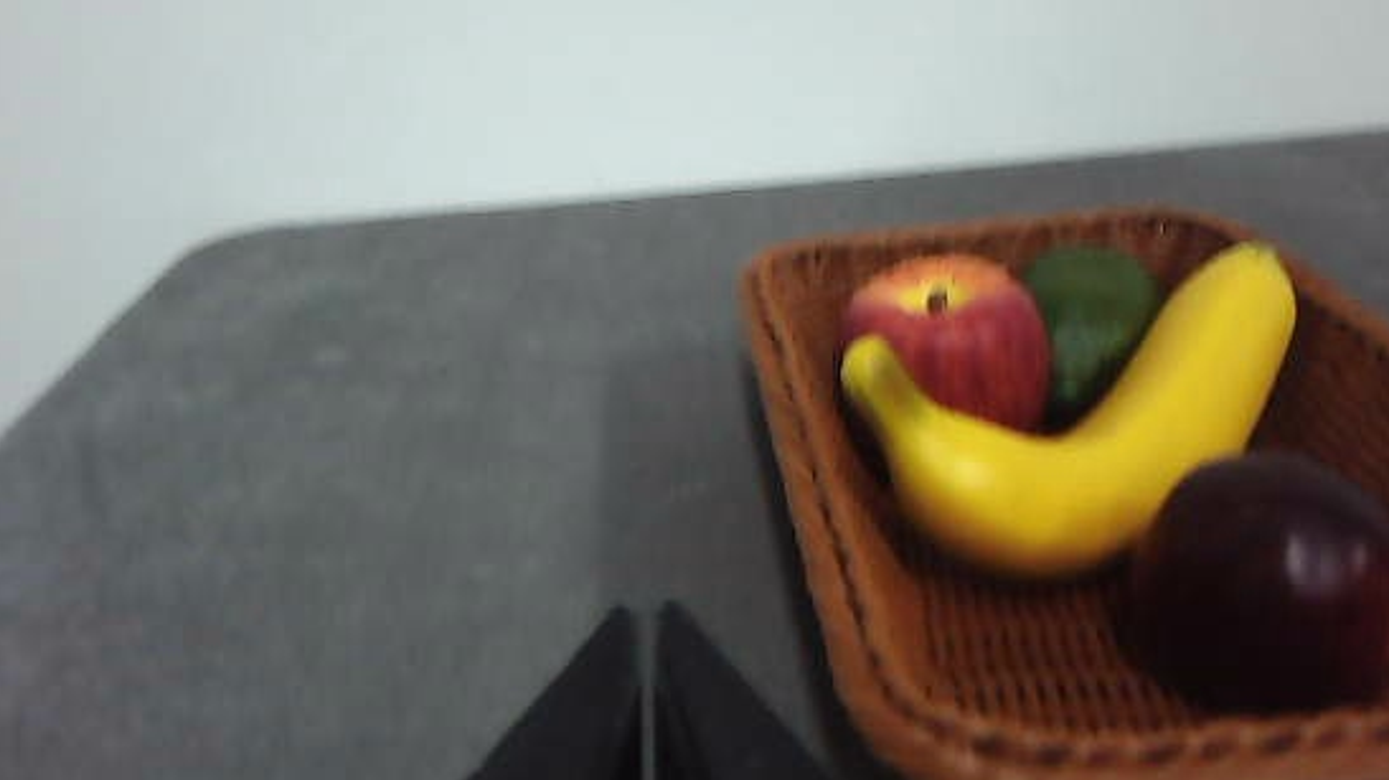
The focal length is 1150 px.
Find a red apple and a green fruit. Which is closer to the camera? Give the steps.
Red apple: at (966, 329), depth: about 35.4 cm
Green fruit: at (1095, 295), depth: about 39.1 cm
Compare the depths: 35.4 < 39.1
Closer to the camera: red apple
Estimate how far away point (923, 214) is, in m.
0.651
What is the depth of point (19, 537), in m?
0.420
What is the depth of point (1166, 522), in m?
0.285
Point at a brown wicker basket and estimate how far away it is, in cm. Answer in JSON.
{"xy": [999, 692], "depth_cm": 30.2}
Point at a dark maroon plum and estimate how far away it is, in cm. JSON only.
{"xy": [1270, 575], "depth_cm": 26.0}
